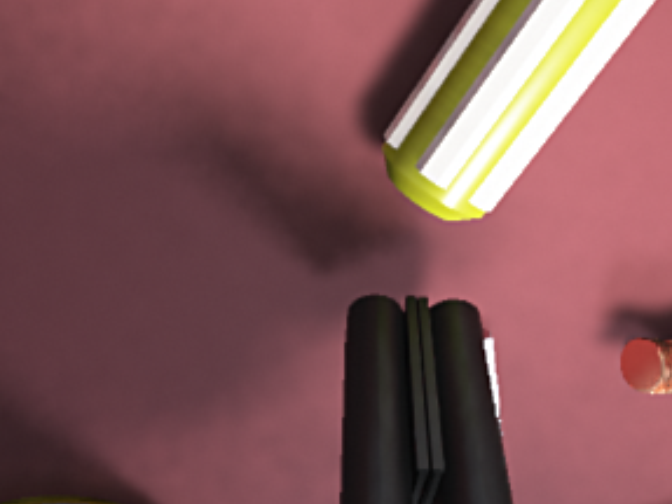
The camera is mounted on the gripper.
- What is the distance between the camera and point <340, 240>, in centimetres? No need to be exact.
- Around 11cm
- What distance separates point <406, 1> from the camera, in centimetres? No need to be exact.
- Around 9cm
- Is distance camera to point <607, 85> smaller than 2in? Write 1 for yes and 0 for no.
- 0
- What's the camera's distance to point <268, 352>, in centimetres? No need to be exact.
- Around 12cm
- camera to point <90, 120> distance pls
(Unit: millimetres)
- Around 88mm
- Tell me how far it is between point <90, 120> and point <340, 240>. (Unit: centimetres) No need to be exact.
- Around 5cm
